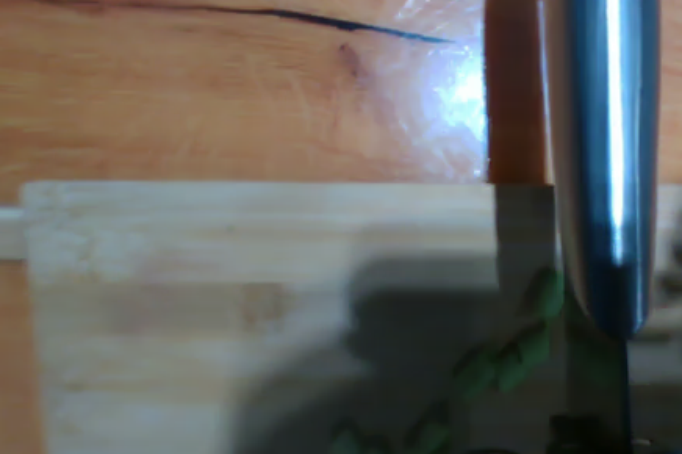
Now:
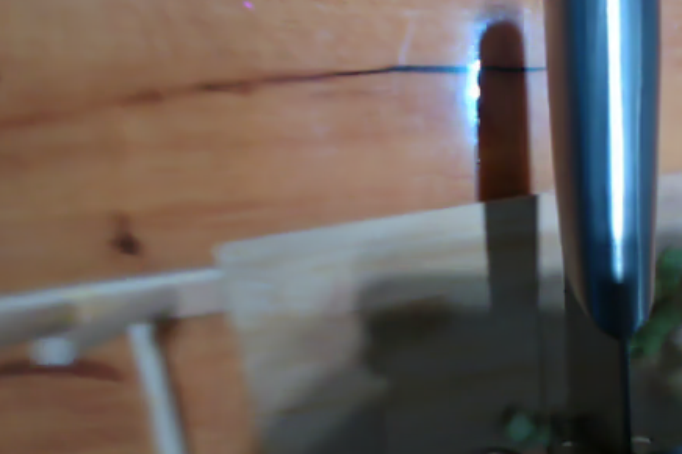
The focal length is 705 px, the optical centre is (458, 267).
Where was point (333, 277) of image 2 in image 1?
[156, 241]
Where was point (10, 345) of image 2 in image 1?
out of view
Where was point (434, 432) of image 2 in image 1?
[252, 440]
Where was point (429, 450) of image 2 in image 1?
out of view
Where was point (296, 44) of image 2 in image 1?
out of view
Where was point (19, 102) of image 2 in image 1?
out of view
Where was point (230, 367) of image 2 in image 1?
[31, 327]
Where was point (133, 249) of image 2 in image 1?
out of view
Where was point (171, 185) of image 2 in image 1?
out of view
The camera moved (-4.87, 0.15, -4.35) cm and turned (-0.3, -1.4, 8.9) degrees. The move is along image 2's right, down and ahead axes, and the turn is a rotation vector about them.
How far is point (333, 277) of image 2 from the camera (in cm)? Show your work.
Same point in image 1: (156, 241)
Lens distortion: small
Without the rotation = (156, 241) rotated by (0.3, 1.4, -8.9) degrees = (175, 283)
Disparity in x = 175 - 333 = -158 px
Pixels from centre = 175 - 458 = -283 px
Depth = (focal length * move right - pixels from centre * move ahead) / disparity = (705 * (-4.87) - (-283) * (-4.35)) / (-158) = (-3433.35 - 1231.05) / (-158) = -4664.4 / (-158) = 29.5 cm
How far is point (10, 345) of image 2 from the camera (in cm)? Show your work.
Same point in image 1: out of view, so can't triangulate
Estimated depth: about 31.5 cm
